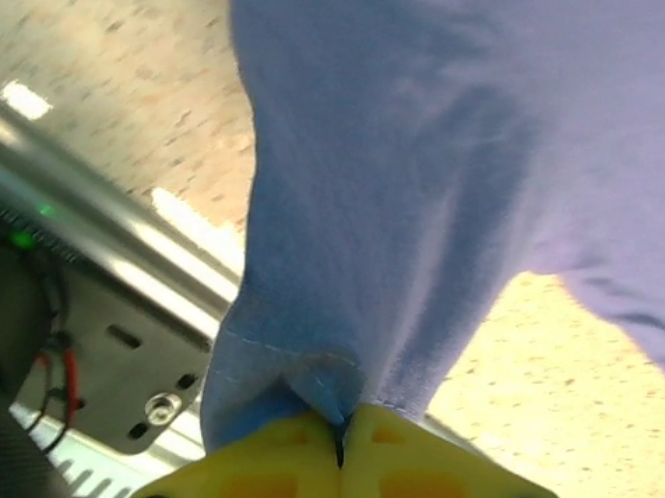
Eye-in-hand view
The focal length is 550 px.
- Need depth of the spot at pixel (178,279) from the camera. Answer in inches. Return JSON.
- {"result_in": 9.3}
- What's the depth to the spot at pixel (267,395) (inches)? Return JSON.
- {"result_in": 3.6}
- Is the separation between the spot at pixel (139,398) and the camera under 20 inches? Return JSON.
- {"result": true}
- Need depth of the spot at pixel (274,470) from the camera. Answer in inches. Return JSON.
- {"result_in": 2.8}
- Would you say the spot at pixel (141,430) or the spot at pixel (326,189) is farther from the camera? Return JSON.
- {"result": "spot at pixel (141,430)"}
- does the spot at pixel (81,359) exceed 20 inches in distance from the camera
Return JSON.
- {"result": false}
